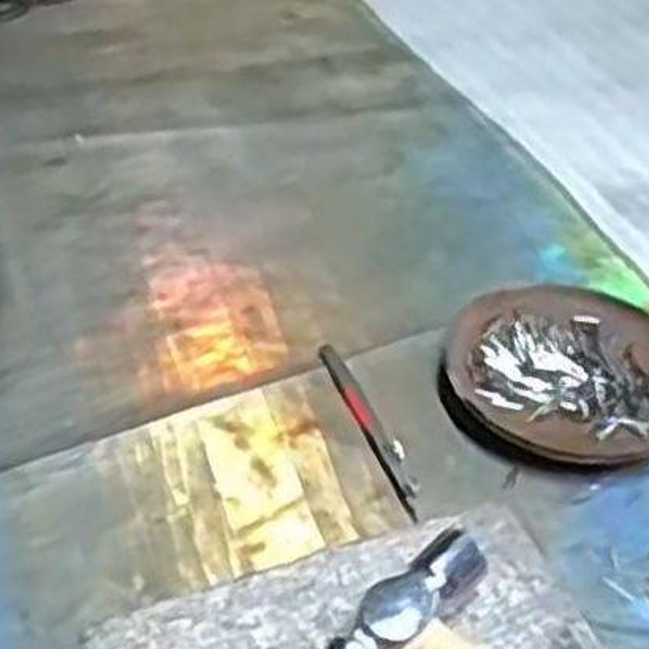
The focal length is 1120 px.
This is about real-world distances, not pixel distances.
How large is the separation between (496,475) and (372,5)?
0.49m

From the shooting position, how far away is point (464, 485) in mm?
476

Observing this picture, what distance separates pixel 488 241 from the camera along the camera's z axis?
618mm

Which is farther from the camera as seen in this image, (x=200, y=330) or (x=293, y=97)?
(x=293, y=97)

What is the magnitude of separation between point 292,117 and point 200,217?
0.14 metres

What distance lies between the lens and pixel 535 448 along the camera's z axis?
0.48 m

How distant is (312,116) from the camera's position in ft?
2.34

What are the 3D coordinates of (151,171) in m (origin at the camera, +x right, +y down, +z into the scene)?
(-0.099, -0.087, 0.641)

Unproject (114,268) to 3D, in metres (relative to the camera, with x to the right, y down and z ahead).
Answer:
(-0.106, -0.029, 0.571)

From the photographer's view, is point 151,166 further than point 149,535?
Yes

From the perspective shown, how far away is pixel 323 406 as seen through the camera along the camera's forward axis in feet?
1.65

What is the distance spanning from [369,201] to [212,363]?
6.76 inches

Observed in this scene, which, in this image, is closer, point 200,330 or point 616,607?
point 616,607

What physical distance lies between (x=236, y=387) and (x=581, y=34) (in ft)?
1.57

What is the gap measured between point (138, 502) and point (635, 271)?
297 millimetres

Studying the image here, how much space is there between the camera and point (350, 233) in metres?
0.61

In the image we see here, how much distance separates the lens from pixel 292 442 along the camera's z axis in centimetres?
48.1

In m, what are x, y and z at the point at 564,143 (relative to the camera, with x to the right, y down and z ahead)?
(0.153, -0.116, 0.704)

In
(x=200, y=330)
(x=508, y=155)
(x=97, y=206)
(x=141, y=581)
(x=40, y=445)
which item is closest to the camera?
(x=141, y=581)

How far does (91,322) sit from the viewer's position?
1.769 feet

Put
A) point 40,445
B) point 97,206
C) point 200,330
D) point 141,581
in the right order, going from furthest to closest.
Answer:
point 97,206 > point 200,330 > point 40,445 > point 141,581

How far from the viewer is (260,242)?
1.953ft

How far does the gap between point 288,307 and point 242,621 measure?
231mm
